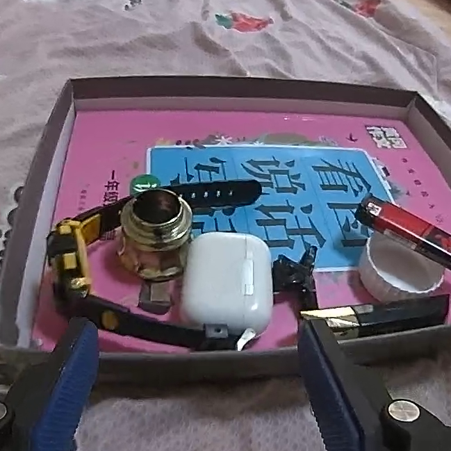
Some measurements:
**If the box drawn around the brass-capped jar is expanded until it covers the white cap at (400, 272) too, which vertical edge of the box stays where it was, the right or left one?**
left

**Suppose the red lighter leans over sideways onto the brass-capped jar. Which side of the red lighter should be propped, left or right, camera's view?**
left

**What sign is the red lighter's horizontal offset from centre if leftward counts as positive, positive or negative?**
negative

**Could the gripper sweep through the whole right half of the photo and hit the part of the tray at (35, 240)?**
no

